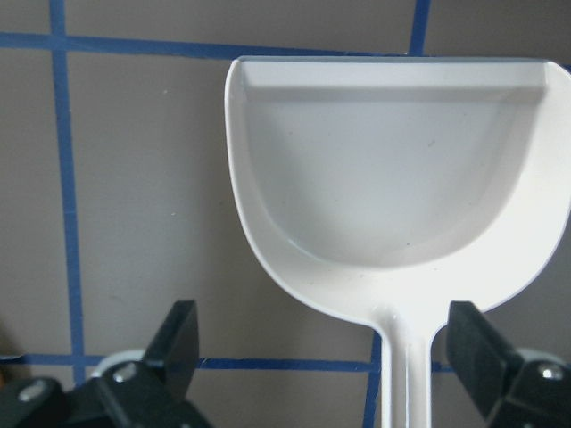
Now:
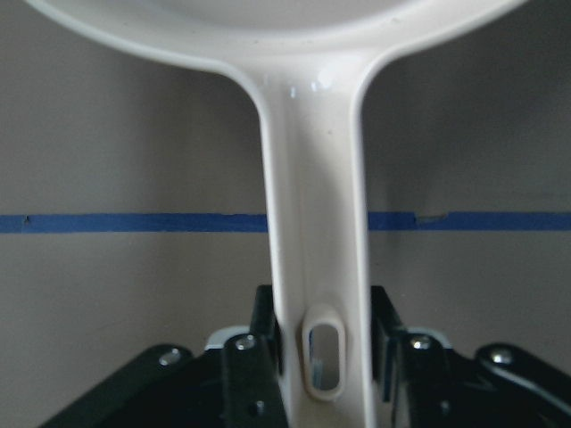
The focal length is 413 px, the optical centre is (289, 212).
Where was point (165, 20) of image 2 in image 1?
[324, 275]
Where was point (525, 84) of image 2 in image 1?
[516, 308]
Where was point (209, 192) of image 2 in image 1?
[333, 362]
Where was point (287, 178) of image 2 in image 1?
[399, 378]
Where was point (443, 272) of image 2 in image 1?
[469, 411]
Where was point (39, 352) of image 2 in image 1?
out of view
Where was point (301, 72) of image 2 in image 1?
[405, 320]
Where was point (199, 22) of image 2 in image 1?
[343, 278]
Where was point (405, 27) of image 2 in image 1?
[455, 292]
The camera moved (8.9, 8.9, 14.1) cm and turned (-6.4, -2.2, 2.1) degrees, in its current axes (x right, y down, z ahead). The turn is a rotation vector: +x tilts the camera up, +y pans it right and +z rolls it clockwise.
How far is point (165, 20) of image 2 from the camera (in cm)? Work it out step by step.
Match in image 1: (324, 275)
Lens distortion: small
Corrected for the turn = (324, 275) rotated by (6.4, 2.2, -2.1) degrees = (341, 227)
Parallax in y = 227 - 20 = 207 px
Pixels from centre = 227 - 212 = 15 px
Depth = (focal length × move down - pixels from centre × move ahead) / parallax = (413 × 8.9 - 15 × 14.1) / 207 = (3675.7 - 211.5) / 207 = 3464.2 / 207 = 16.7 cm
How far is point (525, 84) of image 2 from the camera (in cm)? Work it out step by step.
Match in image 1: (516, 308)
Lens distortion: small
Corrected for the turn = (516, 308) rotated by (6.4, 2.2, -2.1) degrees = (535, 253)
Parallax in y = 253 - 84 = 169 px
Pixels from centre = 253 - 212 = 41 px
Depth = (focal length × move down - pixels from centre × move ahead) / parallax = (413 × 8.9 - 41 × 14.1) / 169 = (3675.7 - 578.1) / 169 = 3097.6 / 169 = 18.3 cm
